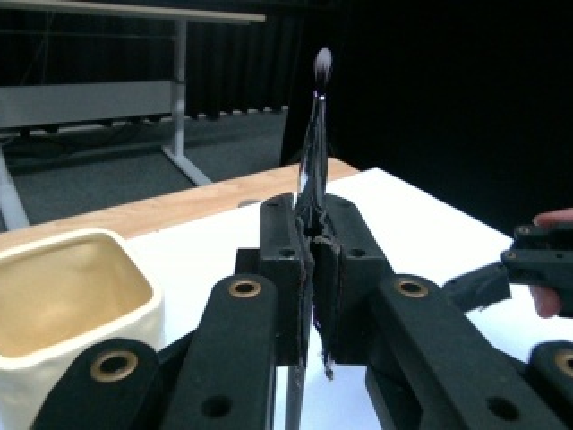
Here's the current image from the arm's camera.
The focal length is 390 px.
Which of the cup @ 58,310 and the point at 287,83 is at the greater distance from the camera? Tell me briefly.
The point at 287,83, I'd say.
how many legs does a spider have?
eight
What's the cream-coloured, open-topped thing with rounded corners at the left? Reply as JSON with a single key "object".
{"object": "container"}
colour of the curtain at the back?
black
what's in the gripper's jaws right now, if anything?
a brush, bristles up
